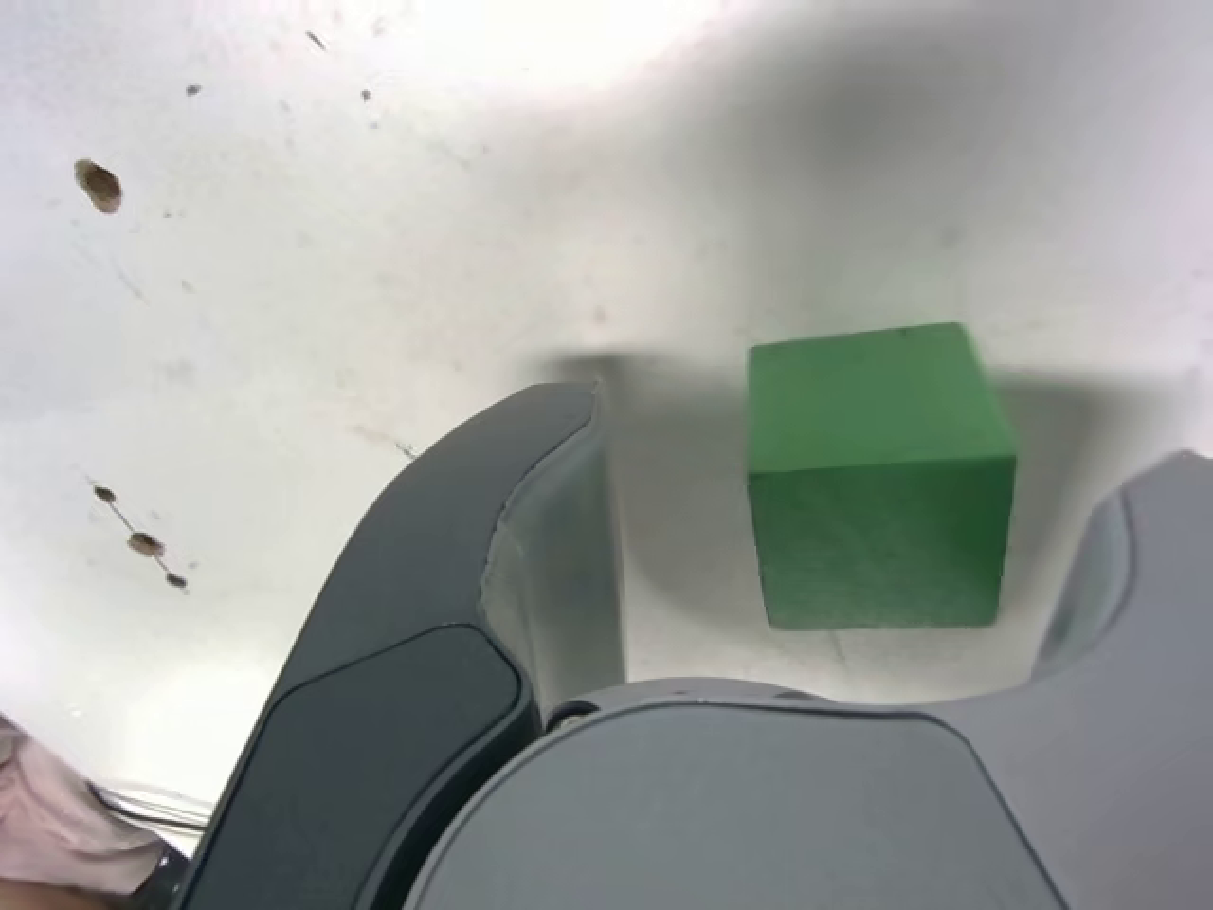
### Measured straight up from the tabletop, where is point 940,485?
~3.8 cm

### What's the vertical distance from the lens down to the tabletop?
~13.1 cm

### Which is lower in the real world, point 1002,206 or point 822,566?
point 1002,206

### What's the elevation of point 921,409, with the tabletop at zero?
~2.6 cm

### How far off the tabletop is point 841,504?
~3.8 cm

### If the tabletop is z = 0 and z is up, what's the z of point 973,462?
~3.8 cm

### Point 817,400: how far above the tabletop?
~2.0 cm

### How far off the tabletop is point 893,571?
~3.9 cm

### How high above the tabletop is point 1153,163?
~0.0 cm

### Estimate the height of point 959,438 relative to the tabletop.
~3.3 cm

